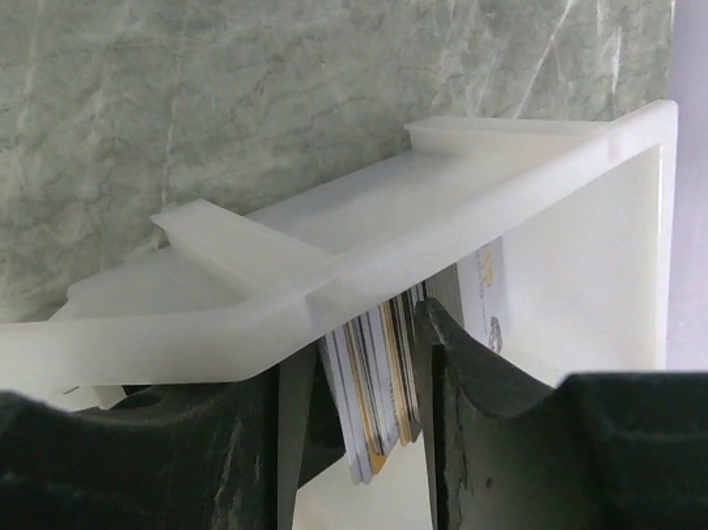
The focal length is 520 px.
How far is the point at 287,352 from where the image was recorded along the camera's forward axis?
0.085m

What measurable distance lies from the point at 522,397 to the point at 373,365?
82mm

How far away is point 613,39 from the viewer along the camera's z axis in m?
0.247

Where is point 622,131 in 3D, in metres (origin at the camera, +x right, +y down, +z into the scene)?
(0.068, -0.034, 0.125)

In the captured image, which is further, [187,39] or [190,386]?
[187,39]

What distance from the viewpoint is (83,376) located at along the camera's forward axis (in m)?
0.088

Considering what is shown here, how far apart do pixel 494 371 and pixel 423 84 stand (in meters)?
0.129

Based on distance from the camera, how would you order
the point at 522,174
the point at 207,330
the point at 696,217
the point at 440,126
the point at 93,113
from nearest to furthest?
the point at 207,330 → the point at 522,174 → the point at 93,113 → the point at 440,126 → the point at 696,217

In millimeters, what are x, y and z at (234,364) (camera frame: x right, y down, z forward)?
(-18, 15, 82)

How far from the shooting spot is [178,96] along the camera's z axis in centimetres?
13.9

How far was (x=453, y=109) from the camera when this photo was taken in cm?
19.6

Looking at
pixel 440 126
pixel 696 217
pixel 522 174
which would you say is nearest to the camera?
pixel 522 174

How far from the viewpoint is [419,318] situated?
5.41 inches

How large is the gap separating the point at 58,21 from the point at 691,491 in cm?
14.5

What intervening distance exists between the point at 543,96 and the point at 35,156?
19.7 cm

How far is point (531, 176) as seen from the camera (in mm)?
107

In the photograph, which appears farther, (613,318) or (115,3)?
(613,318)

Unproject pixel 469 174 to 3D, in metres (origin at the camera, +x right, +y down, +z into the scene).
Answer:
(0.033, -0.026, 0.143)

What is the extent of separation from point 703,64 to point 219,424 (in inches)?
15.11

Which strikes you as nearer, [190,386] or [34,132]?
[190,386]

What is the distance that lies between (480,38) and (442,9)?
0.074 ft

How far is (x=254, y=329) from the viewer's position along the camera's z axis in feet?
0.265

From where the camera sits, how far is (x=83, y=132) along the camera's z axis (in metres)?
0.129
